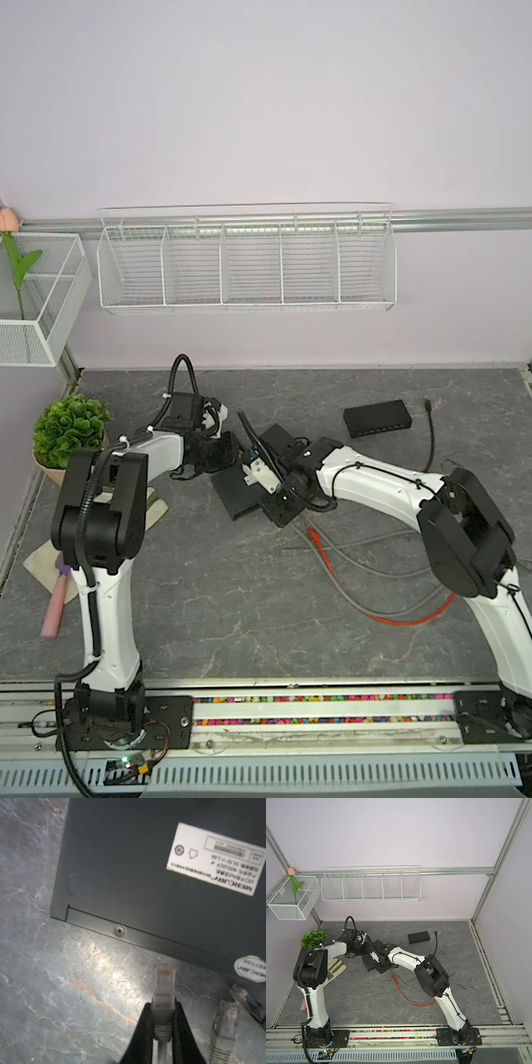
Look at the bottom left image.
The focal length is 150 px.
Operator: Need depth of the black plug @ x=252, y=1002 from the camera.
Robot: 8.5 centimetres or so.
Operator: Depth to the loose grey plug @ x=226, y=1019, please.
Robot: The loose grey plug @ x=226, y=1019 sits about 9.4 centimetres away.
Operator: Could you estimate how far the spot at x=222, y=874 is from the camera?
Robot: That's 7.1 centimetres.
Operator: Please tell me the depth of the spot at x=160, y=915 as seen from the camera.
Robot: The depth is 8.4 centimetres.
Operator: When you look at this picture and think about how far things are from the camera, which would you say is nearer, the spot at x=11, y=901 or the spot at x=80, y=866?
Robot: It's the spot at x=80, y=866.
Operator: From the camera, how far is the spot at x=49, y=1014?
Robot: 14.0 centimetres from the camera.
Operator: From the viewpoint of this shot, is the spot at x=259, y=944 under 20 centimetres away? Yes or no?
Robot: Yes.
Operator: How distant is the black plug @ x=252, y=1002 from the loose grey plug @ x=226, y=1019?
Robot: About 2.1 centimetres.
